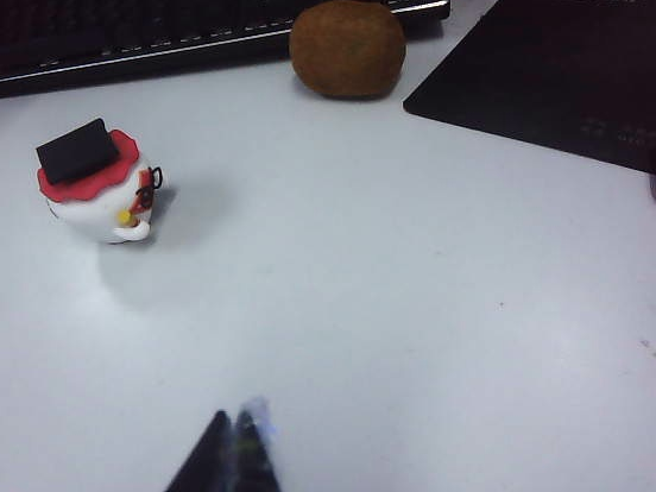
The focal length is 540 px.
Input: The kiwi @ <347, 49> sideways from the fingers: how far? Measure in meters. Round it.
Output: Around 0.04 m to the right.
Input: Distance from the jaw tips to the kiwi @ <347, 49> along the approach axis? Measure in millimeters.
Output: Roughly 253 mm.
